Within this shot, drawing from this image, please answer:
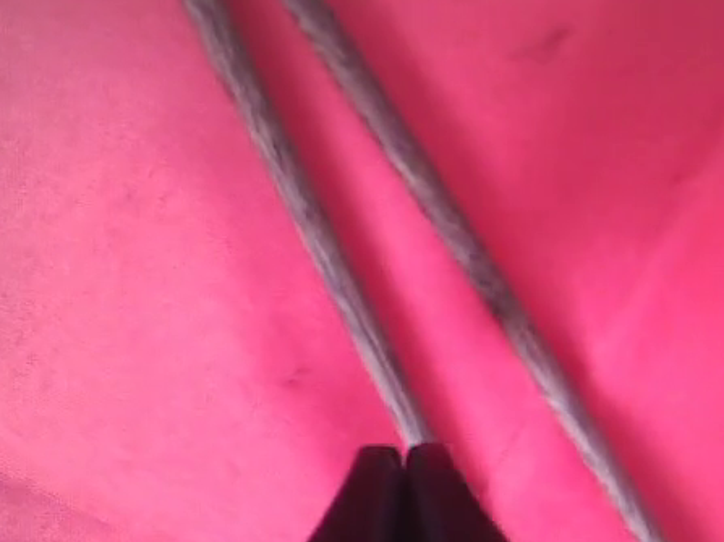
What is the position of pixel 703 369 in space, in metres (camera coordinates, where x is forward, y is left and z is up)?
(0.161, -0.070, -0.020)

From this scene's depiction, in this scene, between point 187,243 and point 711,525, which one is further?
point 711,525

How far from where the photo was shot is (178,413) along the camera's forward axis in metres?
0.144

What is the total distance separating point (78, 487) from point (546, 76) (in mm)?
113

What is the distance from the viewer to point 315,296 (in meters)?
0.148

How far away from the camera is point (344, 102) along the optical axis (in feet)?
0.478

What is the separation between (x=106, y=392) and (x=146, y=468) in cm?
1.5

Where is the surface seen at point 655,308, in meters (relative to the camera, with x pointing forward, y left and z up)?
(0.158, -0.059, -0.007)

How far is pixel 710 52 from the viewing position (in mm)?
157

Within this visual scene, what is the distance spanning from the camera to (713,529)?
0.536 ft

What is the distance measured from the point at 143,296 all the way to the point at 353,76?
54 millimetres

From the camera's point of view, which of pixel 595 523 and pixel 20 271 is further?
pixel 595 523

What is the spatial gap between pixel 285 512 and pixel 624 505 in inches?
2.67

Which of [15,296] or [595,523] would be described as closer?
[15,296]

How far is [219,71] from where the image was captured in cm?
14.1

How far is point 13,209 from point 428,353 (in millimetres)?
77

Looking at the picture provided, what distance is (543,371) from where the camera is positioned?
154mm

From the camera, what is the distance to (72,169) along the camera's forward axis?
139mm

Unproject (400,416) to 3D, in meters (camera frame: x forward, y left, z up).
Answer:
(0.149, -0.007, -0.027)

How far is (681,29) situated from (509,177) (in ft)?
0.148

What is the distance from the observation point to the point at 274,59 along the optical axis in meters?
0.143
